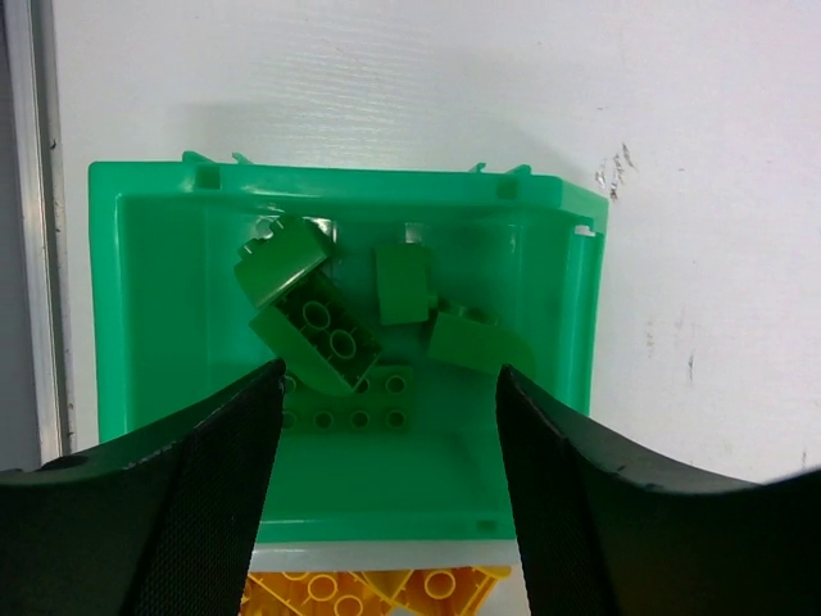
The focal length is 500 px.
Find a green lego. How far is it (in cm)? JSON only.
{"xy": [275, 262], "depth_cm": 18.2}
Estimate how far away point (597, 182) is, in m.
0.23
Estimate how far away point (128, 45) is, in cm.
21.0
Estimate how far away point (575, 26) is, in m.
0.22
